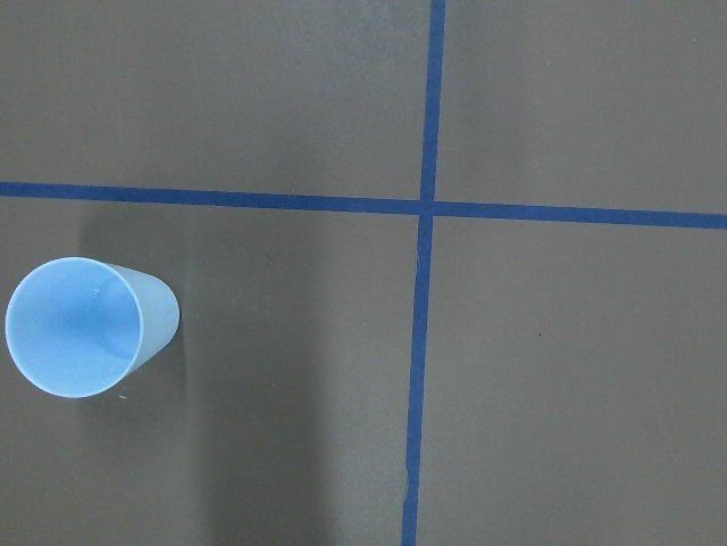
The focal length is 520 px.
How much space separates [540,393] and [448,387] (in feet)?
0.210

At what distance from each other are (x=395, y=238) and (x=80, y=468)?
0.914 ft

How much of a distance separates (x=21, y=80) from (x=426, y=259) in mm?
311

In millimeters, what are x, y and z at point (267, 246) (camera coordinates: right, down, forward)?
(-67, -17, 366)

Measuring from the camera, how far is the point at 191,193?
36.6cm

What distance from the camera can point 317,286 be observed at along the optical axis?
0.366m

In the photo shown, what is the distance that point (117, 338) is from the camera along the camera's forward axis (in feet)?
1.199

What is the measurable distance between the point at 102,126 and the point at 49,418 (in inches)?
8.28

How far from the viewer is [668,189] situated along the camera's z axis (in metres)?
0.360

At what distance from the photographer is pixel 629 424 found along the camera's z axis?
14.37 inches

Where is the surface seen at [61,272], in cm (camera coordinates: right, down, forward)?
(-17.5, 0.1, 30.4)

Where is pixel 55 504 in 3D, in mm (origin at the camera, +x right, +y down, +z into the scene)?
(-222, 168, 375)

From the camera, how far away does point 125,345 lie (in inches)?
14.40

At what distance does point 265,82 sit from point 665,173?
28.2cm

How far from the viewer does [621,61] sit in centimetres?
35.7

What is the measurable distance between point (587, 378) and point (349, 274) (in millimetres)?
181

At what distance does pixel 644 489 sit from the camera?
1.201 ft

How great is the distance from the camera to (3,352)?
374 millimetres
